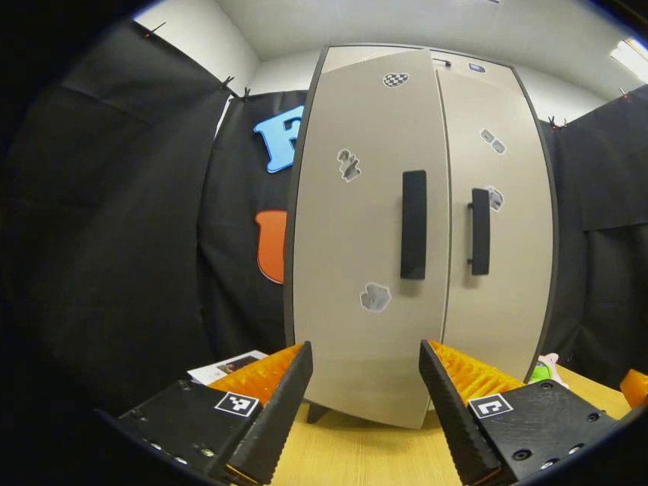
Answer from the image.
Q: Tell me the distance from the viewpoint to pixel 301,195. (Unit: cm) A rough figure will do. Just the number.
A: 39
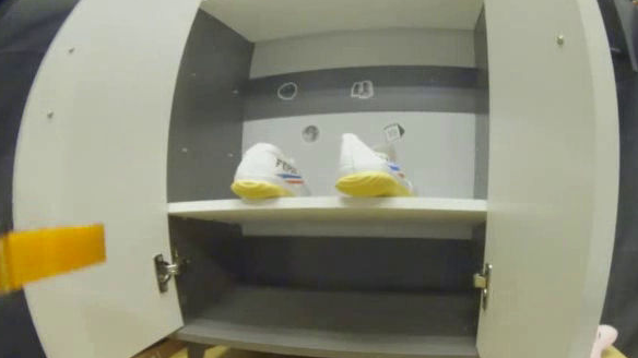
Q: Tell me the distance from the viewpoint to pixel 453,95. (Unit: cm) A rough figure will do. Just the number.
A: 66
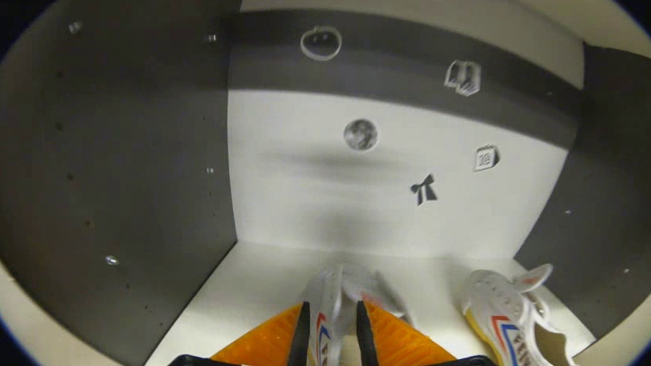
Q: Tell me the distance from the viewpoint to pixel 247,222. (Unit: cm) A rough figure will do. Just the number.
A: 36
